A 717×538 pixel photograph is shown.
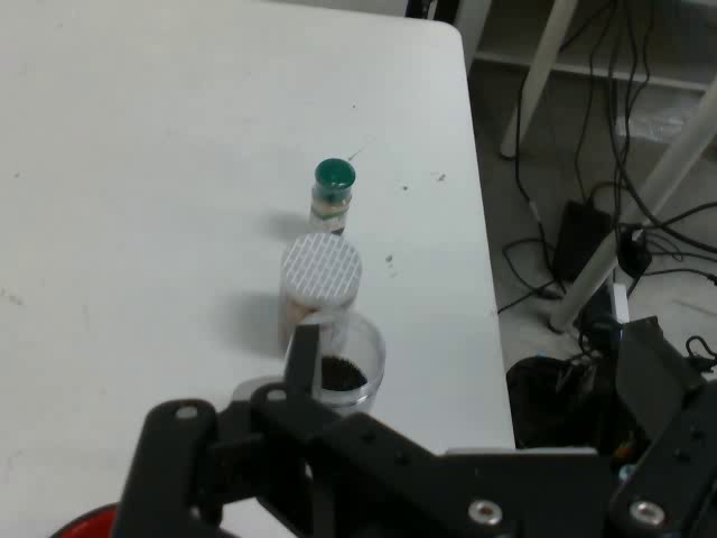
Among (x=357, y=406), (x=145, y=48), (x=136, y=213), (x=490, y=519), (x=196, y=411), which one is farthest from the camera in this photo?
(x=145, y=48)

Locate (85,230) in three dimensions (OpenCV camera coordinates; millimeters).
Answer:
(-265, -37, 661)

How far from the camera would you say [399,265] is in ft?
2.244

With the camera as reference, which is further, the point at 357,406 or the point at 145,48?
the point at 145,48

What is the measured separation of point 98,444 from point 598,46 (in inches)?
50.29

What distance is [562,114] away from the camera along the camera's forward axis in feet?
5.396

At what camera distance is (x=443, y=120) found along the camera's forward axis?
2.664 ft

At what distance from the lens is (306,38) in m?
0.862

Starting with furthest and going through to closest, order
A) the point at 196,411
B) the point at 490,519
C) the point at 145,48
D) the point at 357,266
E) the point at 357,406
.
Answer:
the point at 145,48 > the point at 357,266 > the point at 357,406 > the point at 196,411 > the point at 490,519

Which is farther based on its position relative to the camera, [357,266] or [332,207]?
[332,207]

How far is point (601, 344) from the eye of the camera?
127.5 cm

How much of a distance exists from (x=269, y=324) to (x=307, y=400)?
49.7cm

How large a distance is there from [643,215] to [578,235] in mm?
503

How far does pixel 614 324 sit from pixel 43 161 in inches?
39.54

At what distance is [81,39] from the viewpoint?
2.648 ft

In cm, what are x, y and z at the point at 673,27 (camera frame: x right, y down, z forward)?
(69.7, -53.4, 151.4)

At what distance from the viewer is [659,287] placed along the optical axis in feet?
4.671

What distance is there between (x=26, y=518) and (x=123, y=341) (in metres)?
0.158

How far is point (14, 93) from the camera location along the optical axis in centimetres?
74.7

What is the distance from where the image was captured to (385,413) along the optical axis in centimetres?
59.4

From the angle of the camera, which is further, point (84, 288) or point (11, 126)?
point (11, 126)

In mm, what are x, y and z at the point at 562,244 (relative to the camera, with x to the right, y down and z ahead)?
(418, -48, 1395)

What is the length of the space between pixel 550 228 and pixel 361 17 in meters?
0.723
